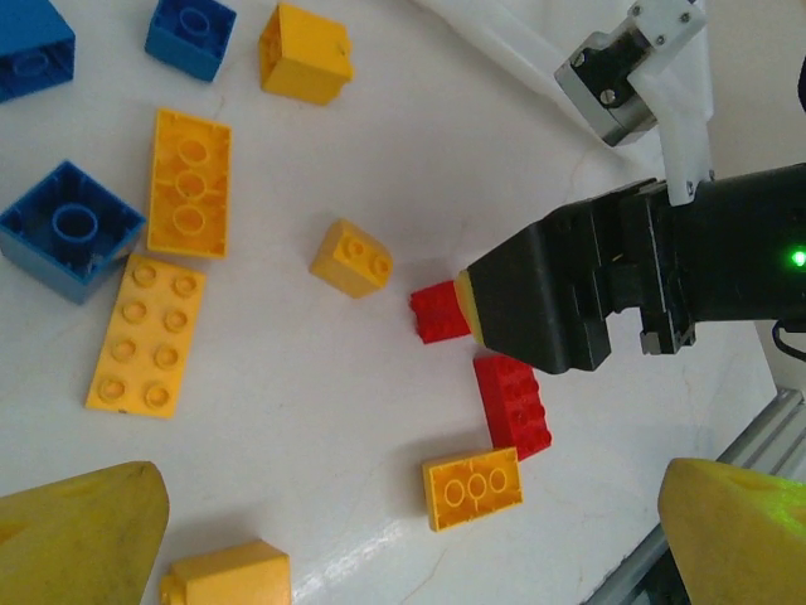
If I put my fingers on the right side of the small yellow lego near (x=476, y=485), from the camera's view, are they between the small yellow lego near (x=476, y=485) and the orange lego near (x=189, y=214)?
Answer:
no
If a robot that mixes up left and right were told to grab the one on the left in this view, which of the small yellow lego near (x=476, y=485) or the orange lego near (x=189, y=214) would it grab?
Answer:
the small yellow lego
